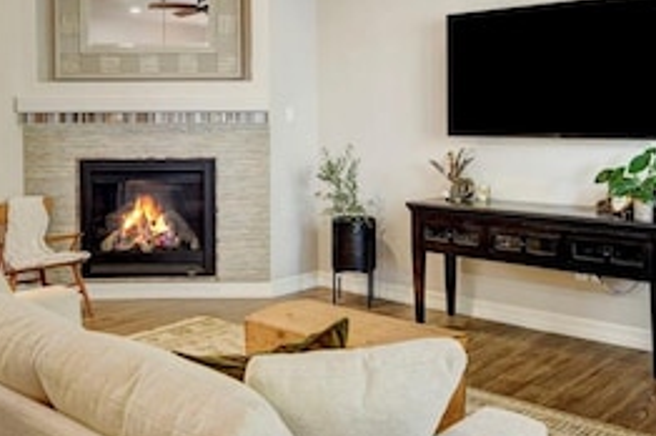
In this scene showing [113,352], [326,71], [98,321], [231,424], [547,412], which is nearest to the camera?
[231,424]

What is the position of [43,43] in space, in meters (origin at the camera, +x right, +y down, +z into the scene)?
(-2.08, -1.28, 5.53)

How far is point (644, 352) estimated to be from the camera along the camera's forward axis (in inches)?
181

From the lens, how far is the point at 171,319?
511cm

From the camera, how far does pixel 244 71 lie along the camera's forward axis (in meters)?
5.73

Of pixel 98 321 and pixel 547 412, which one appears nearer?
pixel 547 412

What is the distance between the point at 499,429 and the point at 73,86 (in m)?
4.49

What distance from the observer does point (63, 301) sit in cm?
319

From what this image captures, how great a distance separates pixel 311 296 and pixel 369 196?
0.84 meters

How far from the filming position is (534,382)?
161 inches

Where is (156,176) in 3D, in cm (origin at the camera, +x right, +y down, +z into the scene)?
(-128, -31, 574)

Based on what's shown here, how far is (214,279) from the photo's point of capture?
5.79m

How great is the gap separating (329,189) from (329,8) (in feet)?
4.52

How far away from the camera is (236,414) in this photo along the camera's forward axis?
57.6 inches

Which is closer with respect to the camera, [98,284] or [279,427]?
[279,427]

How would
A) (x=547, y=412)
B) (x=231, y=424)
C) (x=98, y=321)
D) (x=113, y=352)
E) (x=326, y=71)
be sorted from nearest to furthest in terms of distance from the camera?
(x=231, y=424), (x=113, y=352), (x=547, y=412), (x=98, y=321), (x=326, y=71)

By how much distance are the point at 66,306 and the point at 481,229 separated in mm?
2499

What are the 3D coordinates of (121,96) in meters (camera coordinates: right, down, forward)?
(-1.50, -0.88, 5.53)

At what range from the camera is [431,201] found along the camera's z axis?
5.12 m

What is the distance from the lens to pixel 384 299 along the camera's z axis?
5750 millimetres

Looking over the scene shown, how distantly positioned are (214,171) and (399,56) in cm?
157

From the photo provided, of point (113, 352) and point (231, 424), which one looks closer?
point (231, 424)

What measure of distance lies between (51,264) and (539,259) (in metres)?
2.96
